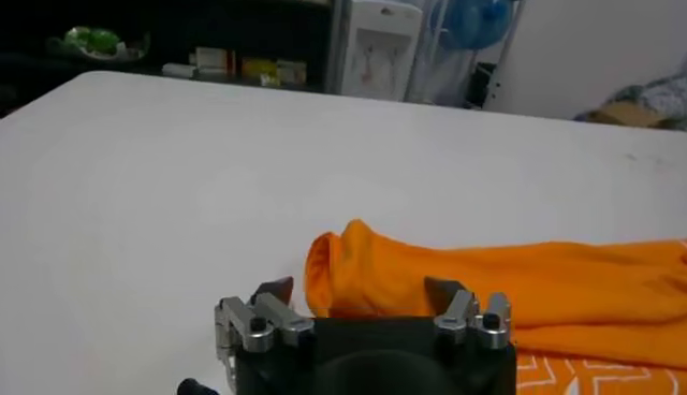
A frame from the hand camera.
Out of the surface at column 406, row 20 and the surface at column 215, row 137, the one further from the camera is the surface at column 406, row 20.
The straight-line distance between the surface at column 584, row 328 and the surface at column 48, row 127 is 54.2 cm.
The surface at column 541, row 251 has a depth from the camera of 29.5 cm.
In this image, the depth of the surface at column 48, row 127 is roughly 38.0 cm.
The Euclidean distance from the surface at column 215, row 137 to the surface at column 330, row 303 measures 25.8 cm.
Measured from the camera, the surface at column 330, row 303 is 25.6 cm away.
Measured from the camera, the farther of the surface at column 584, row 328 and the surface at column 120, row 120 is the surface at column 120, row 120.
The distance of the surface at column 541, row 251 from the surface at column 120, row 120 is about 46.8 cm.
